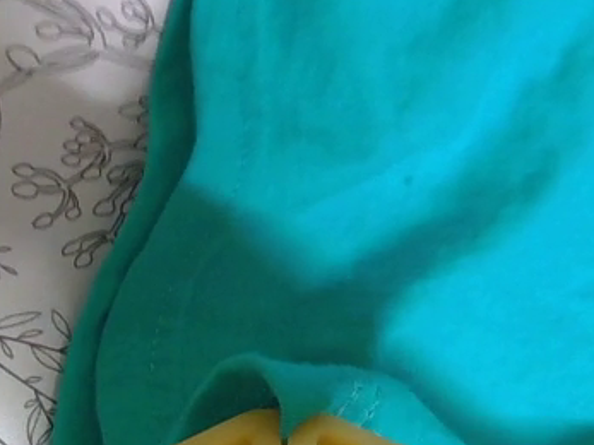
[INFO] line length the spot at column 553, row 288 to the t-shirt at column 473, row 94 (centimeters): 6.7
[INFO] the spot at column 497, row 118 z distance from camera (centimeters): 18.2
[INFO] straight-line distance the spot at column 283, row 218 to the spot at column 485, row 283 (centimeters): 6.7
[INFO] estimated depth of the t-shirt at column 473, row 94 (centimeters): 17.5
[INFO] measured distance the spot at column 2, row 259 to the spot at column 156, row 64 (centimeters): 4.8
